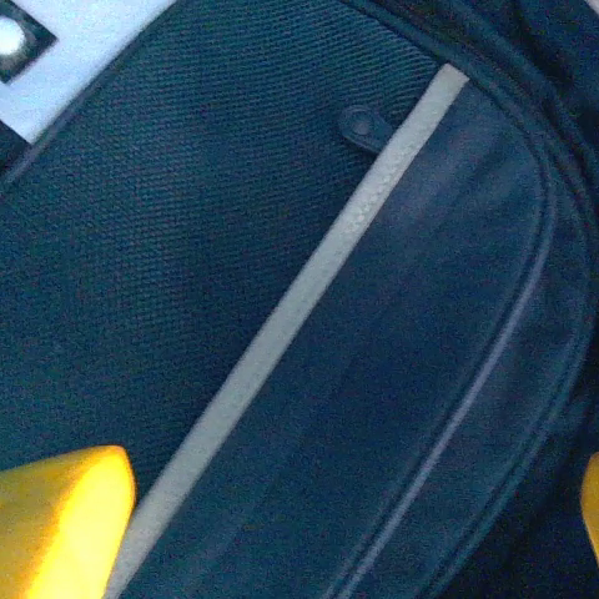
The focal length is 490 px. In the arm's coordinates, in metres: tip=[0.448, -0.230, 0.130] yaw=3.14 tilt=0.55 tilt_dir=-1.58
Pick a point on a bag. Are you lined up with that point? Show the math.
Bag: pixel (215, 230)
Spot straight below the gripper: (356, 428)
Gap right in the image ≈ -0.043 m
Gap up in the image ≈ 0.059 m
Image right, in the arm's axes = (cos(yaw), sin(yaw)) = (cos(3.14), sin(3.14)) = (-1.000, 0.002)
Image up, in the arm's axes = (-sin(yaw), cos(yaw)) = (-0.002, -1.000)
Move = gap right × image right + gap up × image up = -0.043 × (-1.000, 0.002) + 0.059 × (-0.002, -1.000) = (0.043, -0.059) m
New position = tip + move = (0.448, -0.230) + (0.043, -0.059) = (0.491, -0.289) m
Length of the move = √(0.043² + (-0.059)²) = 0.073 m
Lined up (within 0.02 m)? 0.073 ≥ 0.02, so no
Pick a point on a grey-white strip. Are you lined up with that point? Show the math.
Grey-white strip: pixel (92, 31)
Spot straight below the gripper: (356, 428)
Gap right in the image ≈ -0.088 m
Gap up in the image ≈ 0.129 m
Image right, in the arm's axes = (cos(yaw), sin(yaw)) = (cos(3.14), sin(3.14)) = (-1.000, 0.002)
Image up, in the arm's axes = (-sin(yaw), cos(yaw)) = (-0.002, -1.000)
Move = gap right × image right + gap up × image up = -0.088 × (-1.000, 0.002) + 0.129 × (-0.002, -1.000) = (0.088, -0.129) m
New position = tip + move = (0.448, -0.230) + (0.088, -0.129) = (0.536, -0.359) m
Length of the move = √(0.088² + (-0.129)²) = 0.156 m
Lined up (within 0.02 m)? 0.156 ≥ 0.02, so no
